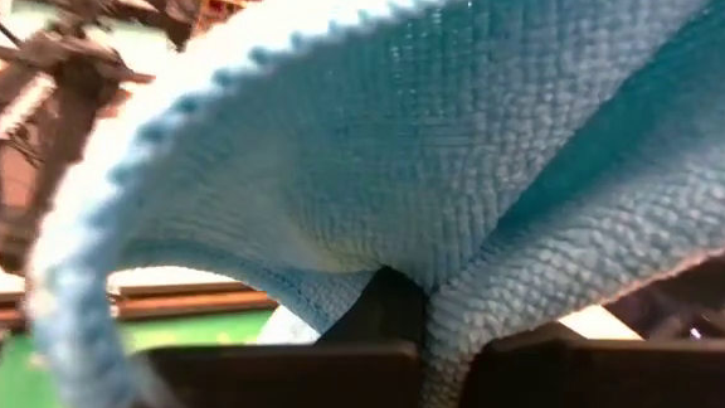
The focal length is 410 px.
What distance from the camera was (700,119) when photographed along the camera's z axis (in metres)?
0.066

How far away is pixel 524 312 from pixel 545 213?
0.020 metres

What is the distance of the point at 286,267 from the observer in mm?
96

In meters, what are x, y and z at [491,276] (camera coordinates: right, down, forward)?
(0.024, 0.013, 0.075)

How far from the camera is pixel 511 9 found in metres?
0.061

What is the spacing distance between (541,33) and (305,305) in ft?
0.245

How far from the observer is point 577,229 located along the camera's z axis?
71 mm

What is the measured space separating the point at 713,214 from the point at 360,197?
6.0 centimetres

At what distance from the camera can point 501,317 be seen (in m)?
0.065

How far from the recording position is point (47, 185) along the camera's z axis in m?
0.444

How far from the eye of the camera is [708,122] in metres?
0.066

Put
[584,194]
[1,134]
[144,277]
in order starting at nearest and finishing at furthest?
[584,194] < [1,134] < [144,277]

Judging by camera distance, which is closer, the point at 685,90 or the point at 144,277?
the point at 685,90

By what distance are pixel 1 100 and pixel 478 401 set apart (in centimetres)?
55.8

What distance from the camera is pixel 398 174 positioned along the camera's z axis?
0.080 m

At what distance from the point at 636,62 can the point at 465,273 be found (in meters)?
0.048

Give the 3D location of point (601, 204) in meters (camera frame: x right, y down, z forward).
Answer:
(0.042, 0.000, 0.071)

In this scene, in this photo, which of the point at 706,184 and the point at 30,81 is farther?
the point at 30,81

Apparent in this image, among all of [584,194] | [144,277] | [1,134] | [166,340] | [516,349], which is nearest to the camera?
[516,349]

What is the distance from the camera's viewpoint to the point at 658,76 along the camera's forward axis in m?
0.069

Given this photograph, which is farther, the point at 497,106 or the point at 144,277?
the point at 144,277

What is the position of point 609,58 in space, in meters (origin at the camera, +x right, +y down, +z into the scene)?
(0.041, -0.024, 0.066)

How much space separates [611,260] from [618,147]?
21mm
